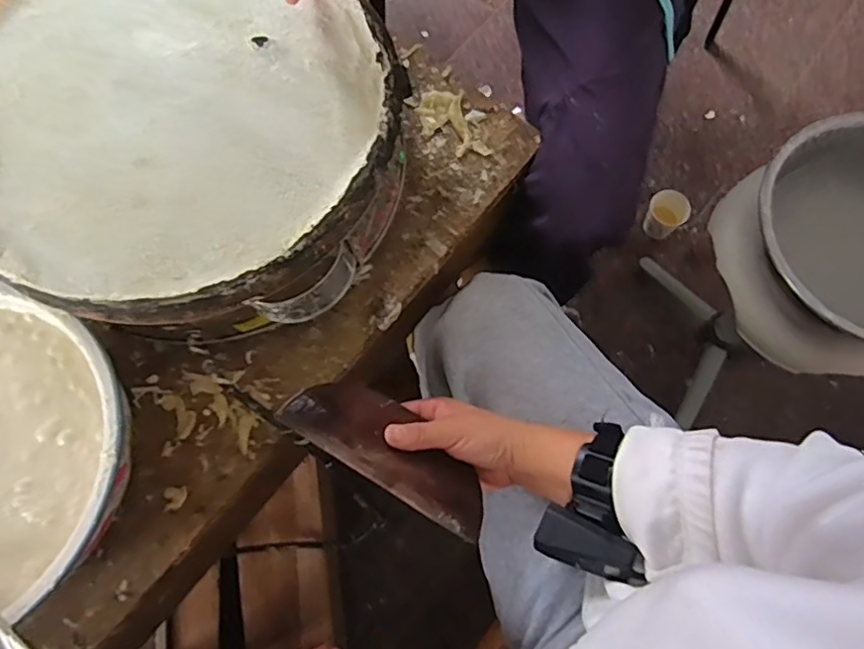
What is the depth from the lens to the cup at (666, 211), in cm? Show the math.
Edge pixels: (664, 189), (664, 239)
Real size across the view ≈ 9.4 cm
Size in pixels = 239 − 189 = 50 px
Focal length ≈ 590 px
Depth = focal length × real size / size in pixels = 590 × 9.4 / 50 = 110.9 cm
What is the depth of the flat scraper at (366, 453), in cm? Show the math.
Edge pixels: (287, 402), (481, 524)
Real size across the view ≈ 18.2 cm
Size in pixels = √((481 − 287)² + (524 − 402)²) = 229 px
Depth = focal length × real size / size in pixels = 590 × 18.2 / 229 = 46.9 cm
